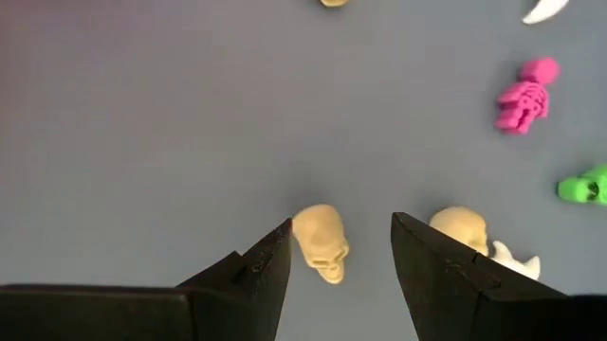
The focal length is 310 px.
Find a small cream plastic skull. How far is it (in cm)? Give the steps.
Pixel: (317, 222)
Edges: (303, 254), (344, 236)
Apparent span = √((344 − 303)² + (254 − 236)²) = 45 px
Actual span ≈ 1.7 cm
Distance from the camera = focal length × actual span / apparent span = 310 × 1.7 / 45 = 11.7 cm
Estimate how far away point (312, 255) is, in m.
0.12
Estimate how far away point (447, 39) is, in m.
0.14
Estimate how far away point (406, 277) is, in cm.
8.9
